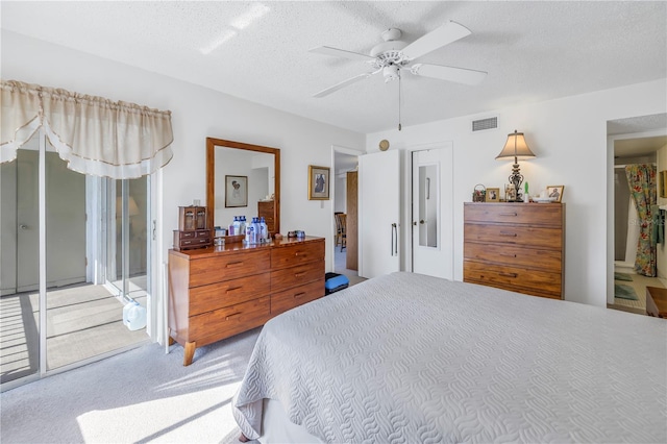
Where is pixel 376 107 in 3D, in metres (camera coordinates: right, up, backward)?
(0.52, 1.38, -3.49)

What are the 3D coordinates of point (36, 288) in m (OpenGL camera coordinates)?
(-2.30, -0.51, -2.24)

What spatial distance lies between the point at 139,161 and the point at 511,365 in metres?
2.88

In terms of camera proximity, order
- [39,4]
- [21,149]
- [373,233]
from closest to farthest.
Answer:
[39,4] < [21,149] < [373,233]

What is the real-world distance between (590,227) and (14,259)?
5292 millimetres

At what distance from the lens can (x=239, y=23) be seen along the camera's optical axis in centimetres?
187

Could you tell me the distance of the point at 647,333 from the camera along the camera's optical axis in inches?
54.4

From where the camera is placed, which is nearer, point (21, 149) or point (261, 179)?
point (21, 149)

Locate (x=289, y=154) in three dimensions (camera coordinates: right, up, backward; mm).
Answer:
(-574, 871, -3738)

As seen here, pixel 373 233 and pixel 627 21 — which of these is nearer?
pixel 627 21

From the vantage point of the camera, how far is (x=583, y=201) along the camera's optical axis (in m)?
3.10

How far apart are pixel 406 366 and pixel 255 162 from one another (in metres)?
2.83

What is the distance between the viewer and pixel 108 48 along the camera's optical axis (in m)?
2.19

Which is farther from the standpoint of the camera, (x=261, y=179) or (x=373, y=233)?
(x=373, y=233)

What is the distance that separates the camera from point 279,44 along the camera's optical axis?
2.10m

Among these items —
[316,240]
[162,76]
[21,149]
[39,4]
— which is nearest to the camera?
[39,4]

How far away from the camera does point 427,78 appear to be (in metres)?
2.68

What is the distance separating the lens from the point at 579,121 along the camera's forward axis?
10.1ft

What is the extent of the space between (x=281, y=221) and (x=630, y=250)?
6028mm

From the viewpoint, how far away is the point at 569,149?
124 inches

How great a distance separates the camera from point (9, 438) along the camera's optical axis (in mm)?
1604

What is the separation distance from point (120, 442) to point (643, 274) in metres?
7.05

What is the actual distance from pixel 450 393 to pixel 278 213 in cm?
290
